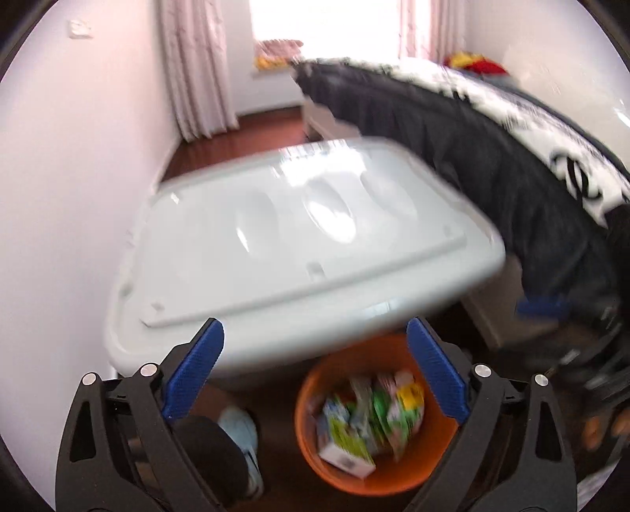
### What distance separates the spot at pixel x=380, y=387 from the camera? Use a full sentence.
The distance from the camera to the spot at pixel x=380, y=387 comes out to 43 centimetres.

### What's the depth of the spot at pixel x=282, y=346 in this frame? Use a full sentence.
The camera sees the spot at pixel x=282, y=346 at a depth of 25 centimetres.

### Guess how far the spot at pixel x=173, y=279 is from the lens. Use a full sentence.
The distance from the camera to the spot at pixel x=173, y=279 comes out to 32 centimetres.

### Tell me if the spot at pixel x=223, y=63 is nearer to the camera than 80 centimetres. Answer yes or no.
No

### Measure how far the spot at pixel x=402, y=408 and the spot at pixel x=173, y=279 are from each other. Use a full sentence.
The Euclidean distance from the spot at pixel x=402, y=408 to the spot at pixel x=173, y=279 measures 44 centimetres.

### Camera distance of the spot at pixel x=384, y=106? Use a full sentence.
The spot at pixel x=384, y=106 is at a depth of 58 centimetres.

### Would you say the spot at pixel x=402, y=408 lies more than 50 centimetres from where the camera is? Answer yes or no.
No

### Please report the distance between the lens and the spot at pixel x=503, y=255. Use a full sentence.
From the viewpoint of this photo, the spot at pixel x=503, y=255 is 32 centimetres away.

